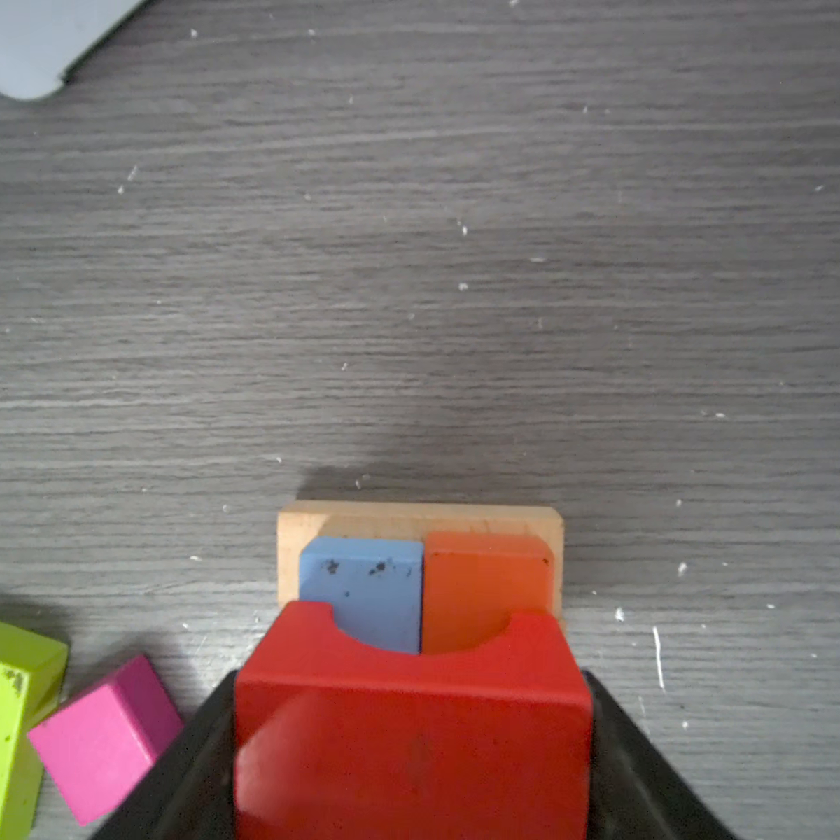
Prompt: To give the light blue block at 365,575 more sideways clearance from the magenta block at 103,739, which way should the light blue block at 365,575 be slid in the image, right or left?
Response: right

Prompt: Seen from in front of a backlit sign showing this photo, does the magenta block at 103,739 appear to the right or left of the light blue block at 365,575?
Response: left

